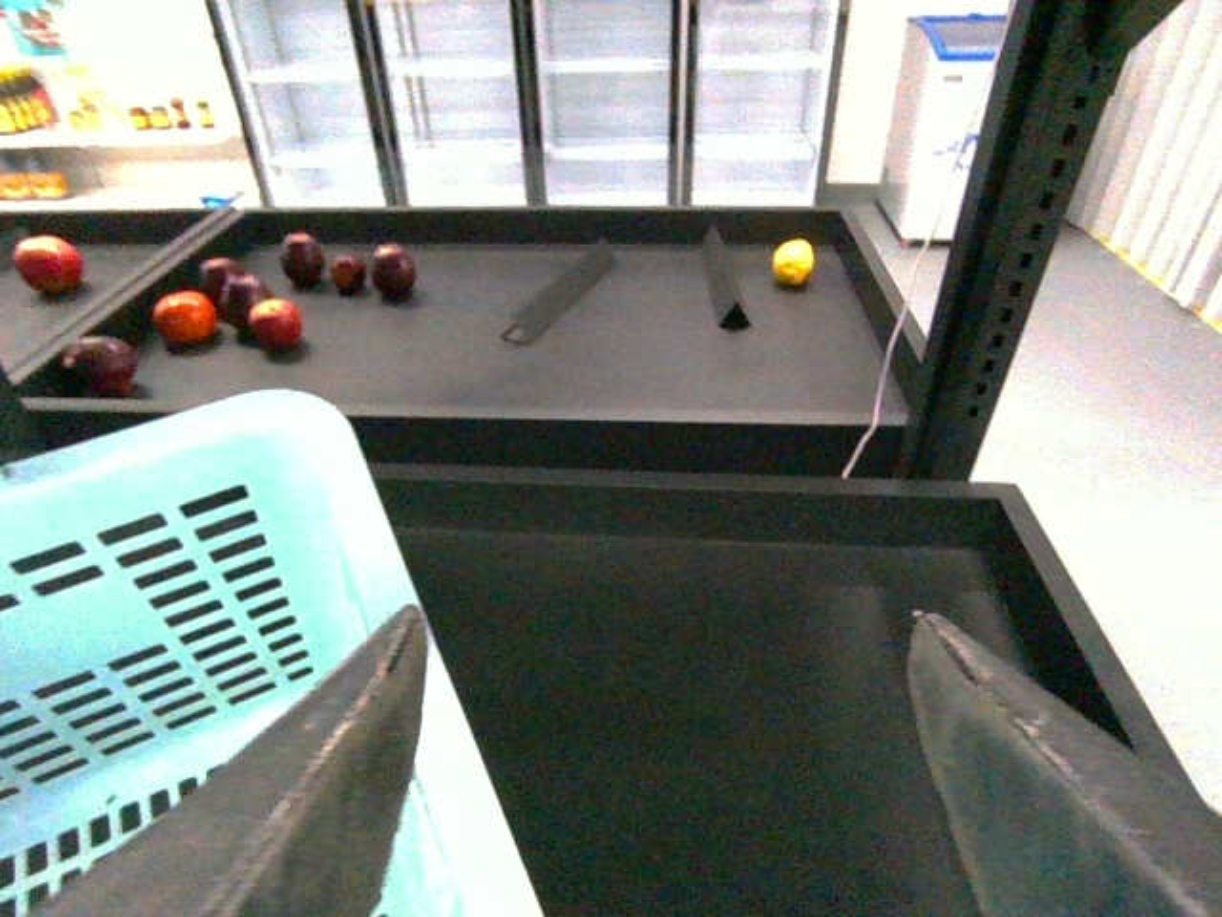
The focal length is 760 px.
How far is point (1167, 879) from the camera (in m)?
0.061
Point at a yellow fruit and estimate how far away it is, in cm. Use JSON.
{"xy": [791, 264], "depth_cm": 127.9}
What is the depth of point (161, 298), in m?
1.207
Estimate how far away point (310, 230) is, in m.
1.474
